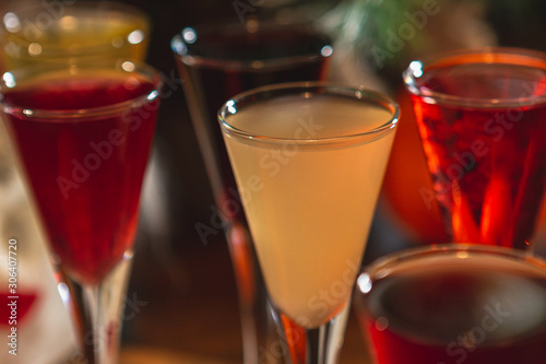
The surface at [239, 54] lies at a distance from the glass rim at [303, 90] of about nine centimetres.
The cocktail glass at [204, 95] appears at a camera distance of forty-three centimetres.
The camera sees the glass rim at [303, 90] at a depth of thirty-eight centimetres.
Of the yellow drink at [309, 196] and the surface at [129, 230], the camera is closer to the yellow drink at [309, 196].
